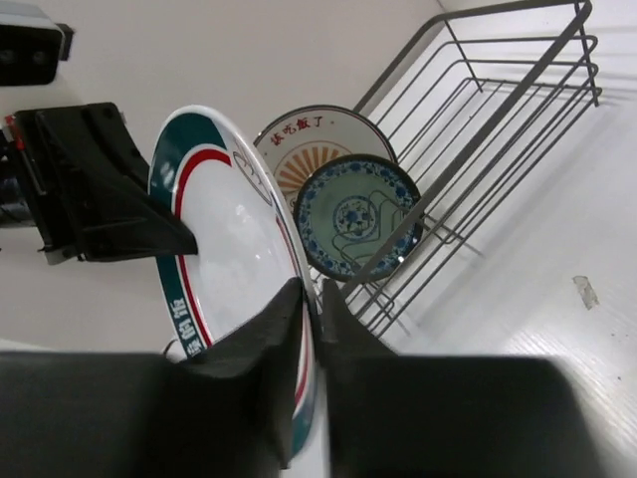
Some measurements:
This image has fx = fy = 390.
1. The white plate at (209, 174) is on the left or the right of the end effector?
Left.
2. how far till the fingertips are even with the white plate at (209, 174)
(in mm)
75 mm.
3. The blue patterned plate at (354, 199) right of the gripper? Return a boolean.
True
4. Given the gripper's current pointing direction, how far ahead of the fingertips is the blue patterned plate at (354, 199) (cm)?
23.8 cm.
